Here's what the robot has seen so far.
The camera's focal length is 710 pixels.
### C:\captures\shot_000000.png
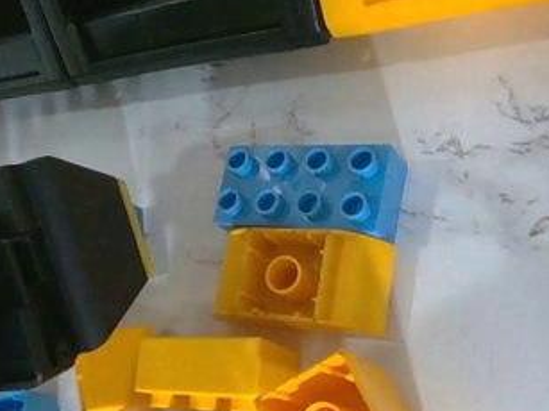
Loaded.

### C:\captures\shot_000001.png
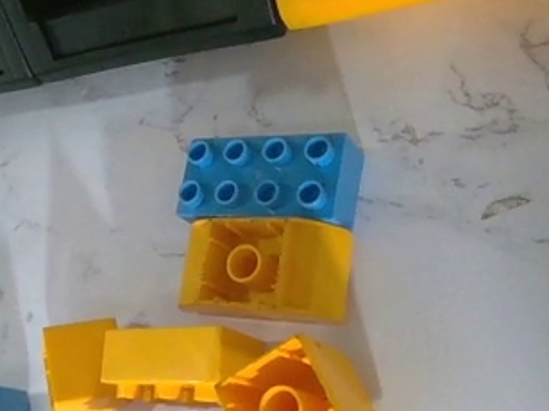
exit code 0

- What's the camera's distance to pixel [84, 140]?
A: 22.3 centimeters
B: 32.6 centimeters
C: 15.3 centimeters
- B
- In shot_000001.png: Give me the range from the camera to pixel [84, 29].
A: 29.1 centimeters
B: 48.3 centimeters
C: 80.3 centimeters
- A
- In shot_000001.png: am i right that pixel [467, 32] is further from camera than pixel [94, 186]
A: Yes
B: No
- B
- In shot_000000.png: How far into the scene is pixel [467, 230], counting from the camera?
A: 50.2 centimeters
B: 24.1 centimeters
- B
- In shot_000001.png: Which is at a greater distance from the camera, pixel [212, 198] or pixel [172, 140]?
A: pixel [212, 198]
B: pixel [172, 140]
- B
